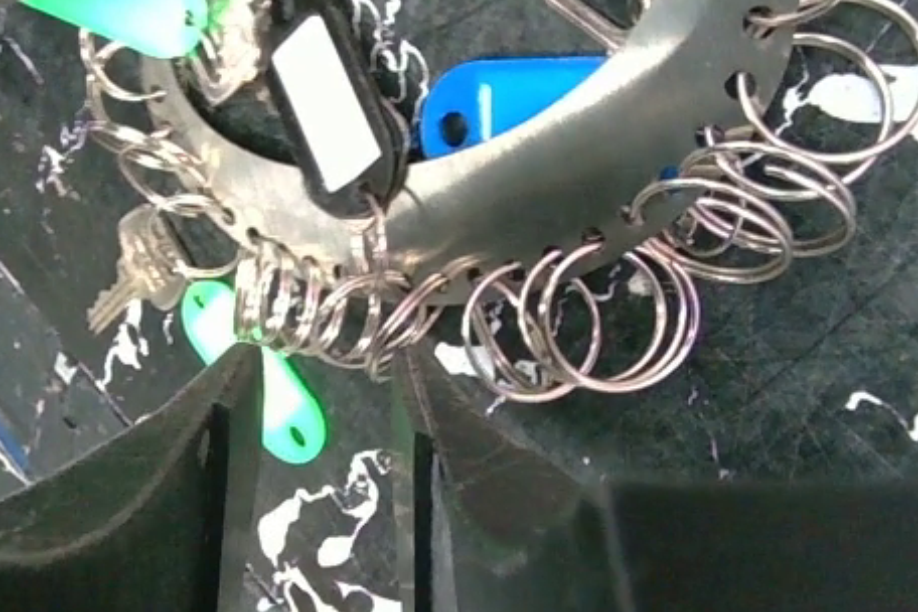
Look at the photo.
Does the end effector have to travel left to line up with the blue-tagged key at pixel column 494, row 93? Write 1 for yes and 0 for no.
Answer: 0
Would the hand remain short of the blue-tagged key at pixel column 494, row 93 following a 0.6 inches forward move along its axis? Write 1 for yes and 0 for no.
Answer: 1
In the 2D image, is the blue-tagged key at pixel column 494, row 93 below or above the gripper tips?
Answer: above
